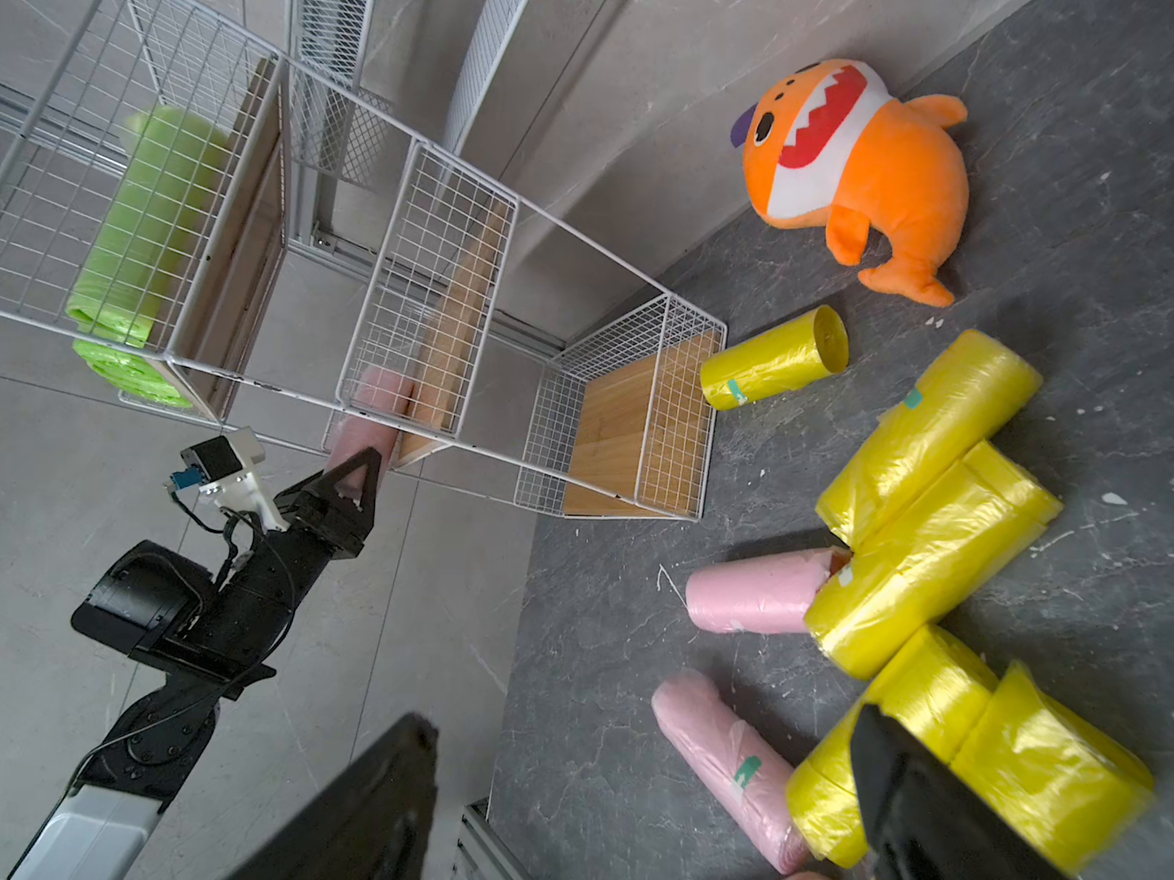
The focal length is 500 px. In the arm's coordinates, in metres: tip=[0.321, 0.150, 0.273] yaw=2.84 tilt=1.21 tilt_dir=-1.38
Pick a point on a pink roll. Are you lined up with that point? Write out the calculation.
Pink roll: at (737, 764)
Spot straight below the gripper: (1056, 746)
Error right in the image: about -0.189 m
Error up in the image: about -0.009 m
Image right, in the arm's axes = (cos(yaw), sin(yaw)) = (cos(2.84), sin(2.84)) = (-0.955, 0.297)
Image up, in the arm's axes = (-sin(yaw), cos(yaw)) = (-0.297, -0.955)
Move = error right * image right + error up * image up = -0.189 * (-0.955, 0.297) + (-0.009) * (-0.297, -0.955) = (0.183, -0.048) m
Target = tip + move = (0.321, 0.150) + (0.183, -0.048) = (0.504, 0.102) m
Length of the move = sqrt(0.183^2 + (-0.048)^2) = 0.189 m
Lined up (within 0.02 m)? 0.189 >= 0.02, so no
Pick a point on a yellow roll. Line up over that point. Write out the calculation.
Yellow roll: at (797, 353)
Spot straight below the gripper: (1056, 746)
Error right in the image: about -0.091 m
Error up in the image: about 0.252 m
Image right, in the arm's axes = (cos(yaw), sin(yaw)) = (cos(2.84), sin(2.84)) = (-0.955, 0.297)
Image up, in the arm's axes = (-sin(yaw), cos(yaw)) = (-0.297, -0.955)
Move = error right * image right + error up * image up = -0.091 * (-0.955, 0.297) + 0.252 * (-0.297, -0.955) = (0.012, -0.268) m
Target = tip + move = (0.321, 0.150) + (0.012, -0.268) = (0.333, -0.118) m
Length of the move = sqrt(0.012^2 + (-0.268)^2) = 0.268 m
Lined up already (within 0.02 m)? 0.268 >= 0.02, so no
